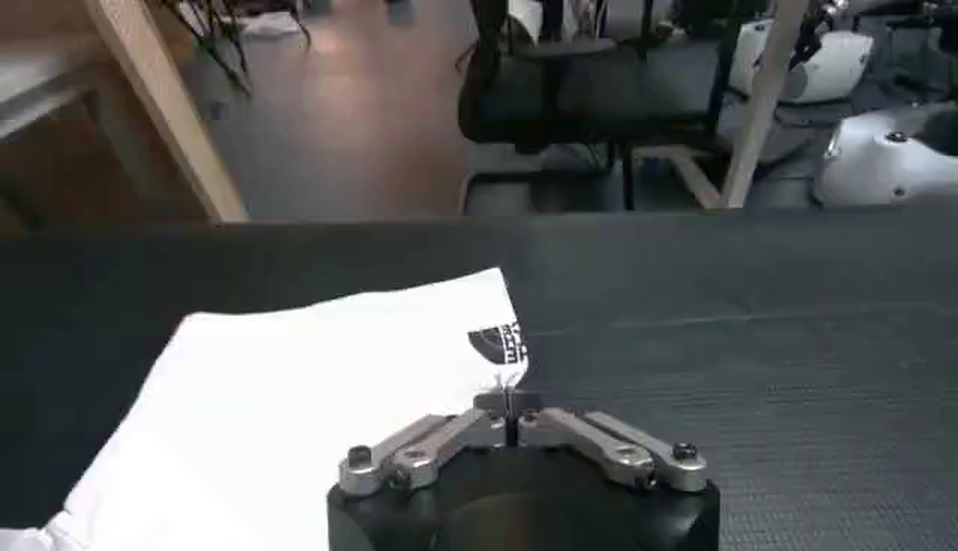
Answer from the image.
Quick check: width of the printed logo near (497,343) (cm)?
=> 2 cm
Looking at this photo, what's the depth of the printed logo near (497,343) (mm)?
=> 247 mm
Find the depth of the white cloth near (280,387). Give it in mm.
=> 236 mm
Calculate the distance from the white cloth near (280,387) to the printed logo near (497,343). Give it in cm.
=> 11 cm
